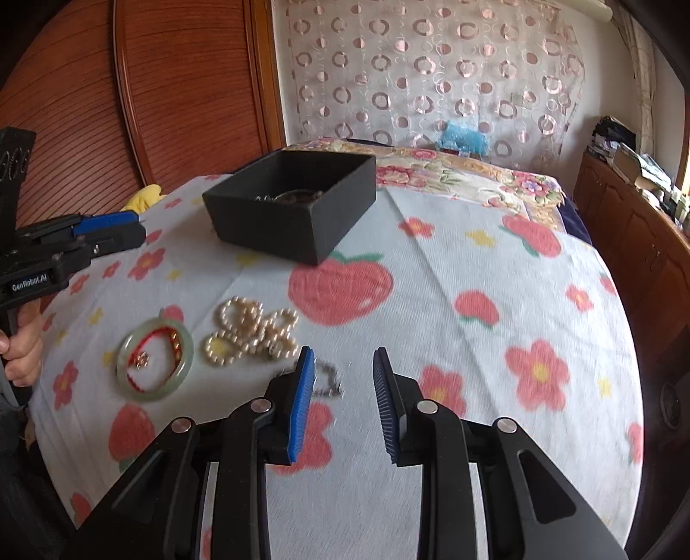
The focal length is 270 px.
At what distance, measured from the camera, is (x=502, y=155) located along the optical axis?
1.522 m

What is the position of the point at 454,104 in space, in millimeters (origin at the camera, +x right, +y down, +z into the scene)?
(803, -1353, 1463)

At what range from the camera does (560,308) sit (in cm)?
16.6

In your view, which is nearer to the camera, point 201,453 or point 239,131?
point 201,453

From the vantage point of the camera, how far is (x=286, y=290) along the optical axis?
0.200 m

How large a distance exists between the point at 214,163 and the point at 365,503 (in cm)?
125.5

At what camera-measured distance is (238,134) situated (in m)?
1.044

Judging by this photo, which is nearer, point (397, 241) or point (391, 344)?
point (391, 344)

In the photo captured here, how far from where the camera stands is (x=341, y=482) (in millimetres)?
105

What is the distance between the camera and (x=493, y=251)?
0.218 meters

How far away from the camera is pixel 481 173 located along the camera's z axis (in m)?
1.036

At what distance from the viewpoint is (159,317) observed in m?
0.186

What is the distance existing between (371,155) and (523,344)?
0.730ft

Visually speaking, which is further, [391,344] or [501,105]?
[501,105]

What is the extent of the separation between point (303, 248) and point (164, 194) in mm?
942

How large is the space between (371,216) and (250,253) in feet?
0.417

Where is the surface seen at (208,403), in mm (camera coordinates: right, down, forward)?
(-83, 69, 136)
